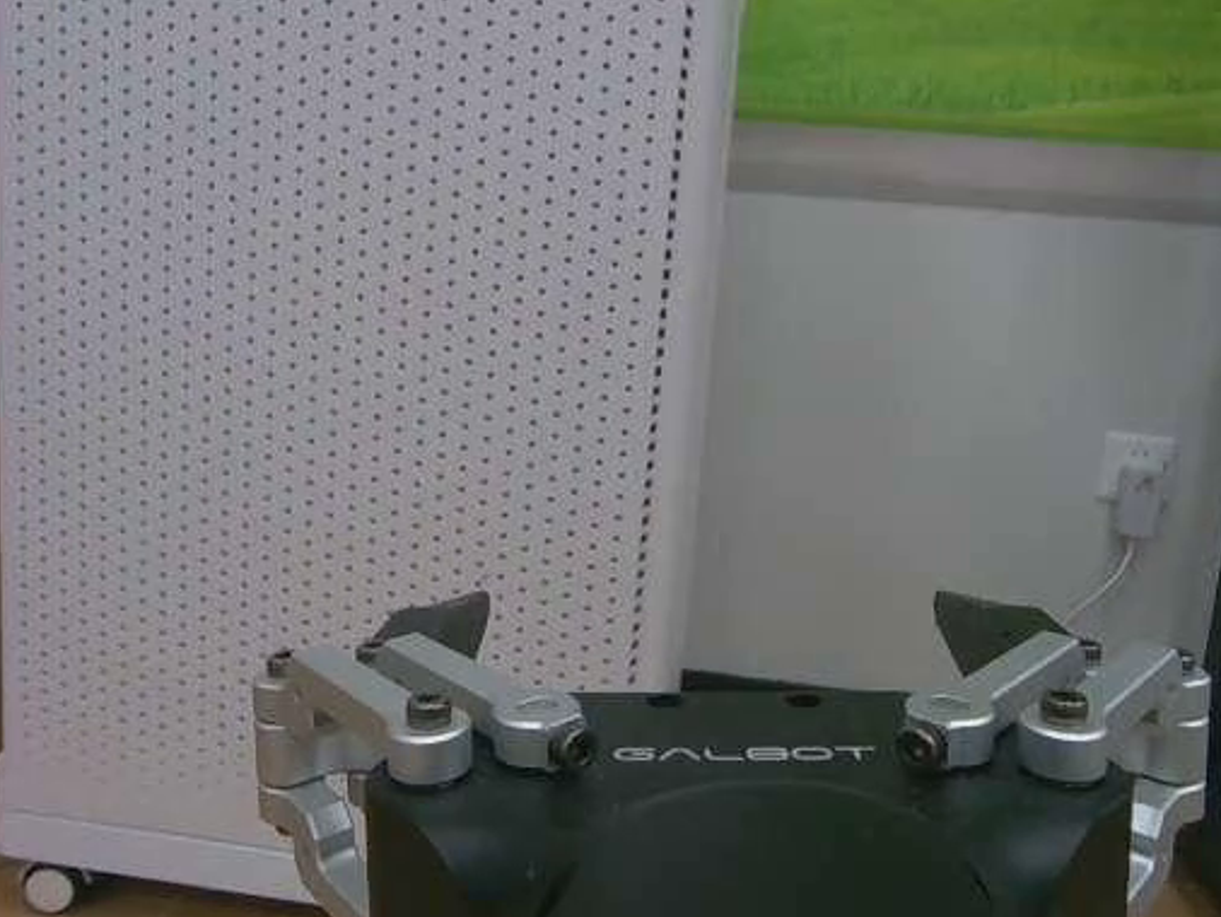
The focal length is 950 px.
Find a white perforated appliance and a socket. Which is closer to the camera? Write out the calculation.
White perforated appliance: at (363, 76), depth ≈ 68.4 cm
Socket: at (1125, 450), depth ≈ 116.1 cm
Compare the depths: 68.4 < 116.1
Answer: white perforated appliance
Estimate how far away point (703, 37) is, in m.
0.661
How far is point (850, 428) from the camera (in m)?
1.205
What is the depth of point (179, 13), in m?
0.693
